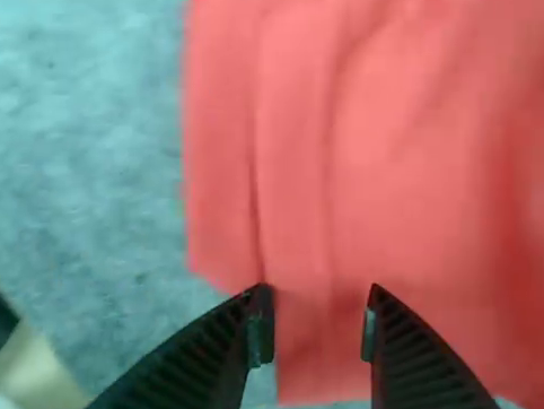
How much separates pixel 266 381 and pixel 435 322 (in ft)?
0.165

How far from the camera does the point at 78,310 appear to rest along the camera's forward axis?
13.6 centimetres

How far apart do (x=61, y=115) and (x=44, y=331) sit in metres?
0.059

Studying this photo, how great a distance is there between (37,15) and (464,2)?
88 mm

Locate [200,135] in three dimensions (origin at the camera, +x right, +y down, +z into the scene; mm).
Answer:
(-16, -16, 118)

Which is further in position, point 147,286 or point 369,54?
point 147,286

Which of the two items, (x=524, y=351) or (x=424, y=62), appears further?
(x=524, y=351)

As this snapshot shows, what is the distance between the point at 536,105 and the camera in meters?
0.114

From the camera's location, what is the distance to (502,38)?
4.27 inches

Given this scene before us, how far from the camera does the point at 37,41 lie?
0.111m

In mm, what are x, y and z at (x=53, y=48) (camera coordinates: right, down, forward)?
(-46, -33, 111)

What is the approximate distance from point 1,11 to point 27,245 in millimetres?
54

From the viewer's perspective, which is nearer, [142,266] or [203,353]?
[203,353]

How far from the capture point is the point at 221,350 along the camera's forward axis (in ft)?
0.338

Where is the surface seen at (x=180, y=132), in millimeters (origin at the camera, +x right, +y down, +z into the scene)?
(-21, -16, 118)

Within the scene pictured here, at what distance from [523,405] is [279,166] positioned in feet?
0.325

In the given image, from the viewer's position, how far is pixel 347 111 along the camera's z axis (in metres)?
0.115

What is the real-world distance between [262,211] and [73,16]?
58 mm

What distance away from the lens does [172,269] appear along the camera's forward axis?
0.432ft

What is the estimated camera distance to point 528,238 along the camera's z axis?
126mm

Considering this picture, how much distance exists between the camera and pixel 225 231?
0.417ft
